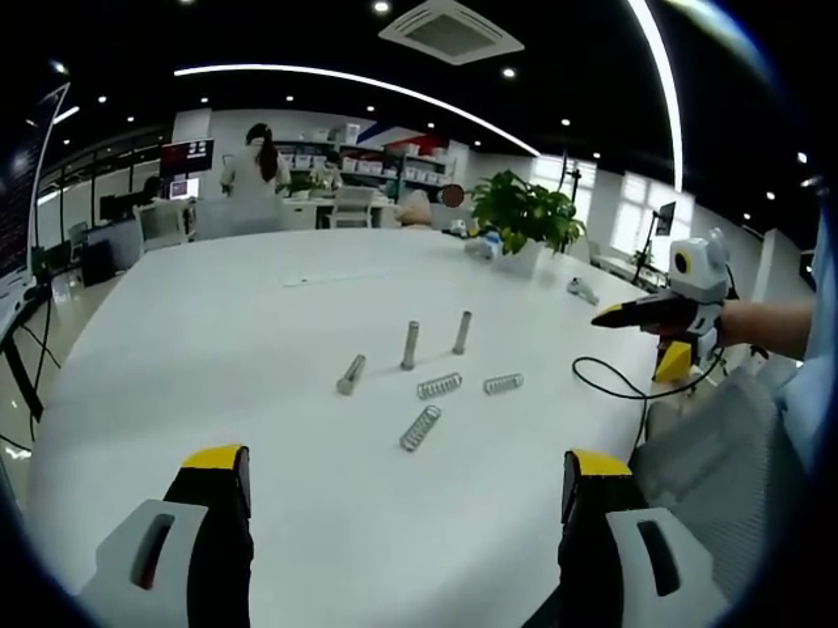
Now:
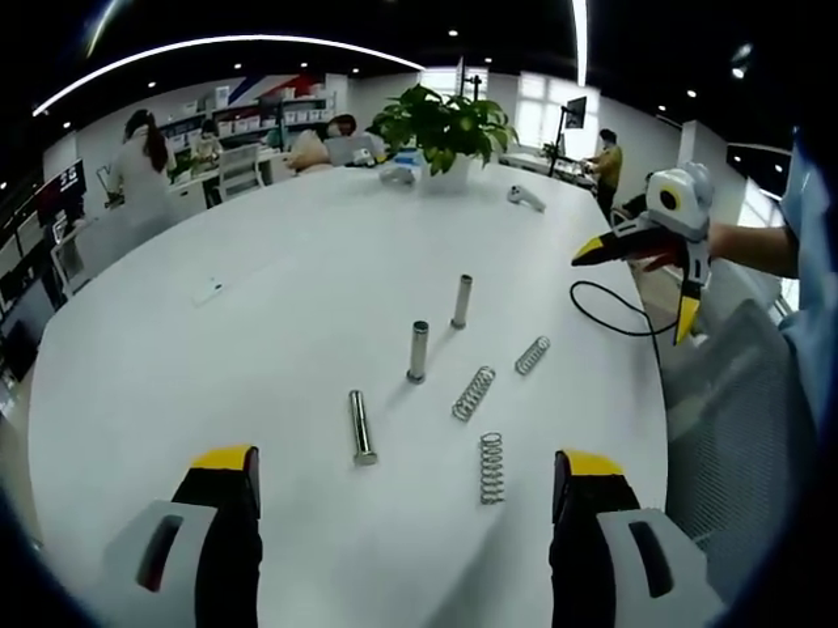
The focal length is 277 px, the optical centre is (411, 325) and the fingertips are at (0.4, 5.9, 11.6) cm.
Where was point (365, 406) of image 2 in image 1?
[363, 366]
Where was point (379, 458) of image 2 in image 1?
[353, 392]
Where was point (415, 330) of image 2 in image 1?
[410, 327]
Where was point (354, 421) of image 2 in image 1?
[351, 369]
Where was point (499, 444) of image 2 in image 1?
[438, 420]
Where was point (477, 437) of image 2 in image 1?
[423, 409]
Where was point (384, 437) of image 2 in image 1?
[365, 386]
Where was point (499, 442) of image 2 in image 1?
[439, 419]
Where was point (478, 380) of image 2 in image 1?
[446, 379]
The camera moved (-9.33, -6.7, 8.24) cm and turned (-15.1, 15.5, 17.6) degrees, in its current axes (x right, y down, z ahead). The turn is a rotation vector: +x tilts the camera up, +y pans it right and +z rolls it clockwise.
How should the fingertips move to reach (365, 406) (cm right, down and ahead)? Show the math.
In image 1: (363, 366)
Lens distortion: small
Without the rotation = (363, 366) rotated by (15.1, -15.5, -17.6) degrees = (287, 319)
Disparity in y = 319 - 406 = -87 px
Pixels from centre = 319 - 325 = -6 px
Depth = (focal length * move down - pixels from centre * move ahead) / disparity = (277 * (-6.7) - (-6) * 8.24) / (-87) = (-1855.9 - (-49.44)) / (-87) = -1806.46 / (-87) = 20.8 cm
Right of the camera ≈ -3.6 cm
Down from the camera ≈ 6.3 cm
Offset = (right, down, depth) - fingertips = (-3.6, 6.3, 20.8) - (0.4, 5.9, 11.6) = (-4.0, 0.4, 9.2) cm
Is that point where the fingertips would close? no
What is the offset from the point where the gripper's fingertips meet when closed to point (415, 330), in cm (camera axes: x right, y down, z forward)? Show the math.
In image 1: (410, 327)
Lens distortion: small
Without the rotation = (410, 327) rotated by (15.1, -15.5, -17.6) degrees = (321, 264)
Disparity in x = 321 - 415 = -94 px
Pixels from centre = 321 - 411 = -90 px
Depth = (focal length * move right - pixels from centre * move ahead) / disparity = (277 * (-9.33) - (-90) * 8.24) / (-94) = (-2584.41 - (-741.6)) / (-94) = -1842.81 / (-94) = 19.6 cm
Right of the camera = (x - centre x) * depth / focal length = (415 - 411) * 19.6 / 277 = 0.3 cm
Down from the camera = (y - centre y) * depth / focal length = (330 - 325) * 19.6 / 277 = 0.4 cm
Offset = (right, down, depth) - fingertips = (0.3, 0.4, 19.6) - (0.4, 5.9, 11.6) = (-0.1, -5.5, 8.0) cm
Is that point where the fingertips would close? no
